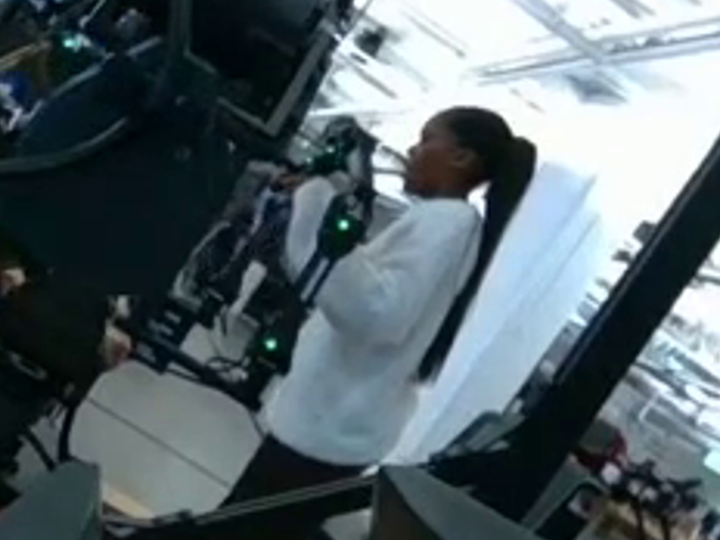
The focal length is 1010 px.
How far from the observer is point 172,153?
1.160 ft

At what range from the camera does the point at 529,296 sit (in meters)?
4.729

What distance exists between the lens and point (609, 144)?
4.990m

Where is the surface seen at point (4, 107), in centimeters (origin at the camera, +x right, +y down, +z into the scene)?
(-12.9, -6.0, 35.4)

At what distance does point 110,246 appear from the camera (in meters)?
0.362

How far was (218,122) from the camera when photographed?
356 millimetres

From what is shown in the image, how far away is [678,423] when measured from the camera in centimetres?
496.0

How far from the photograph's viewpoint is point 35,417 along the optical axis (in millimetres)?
725

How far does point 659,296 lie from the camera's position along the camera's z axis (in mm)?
785
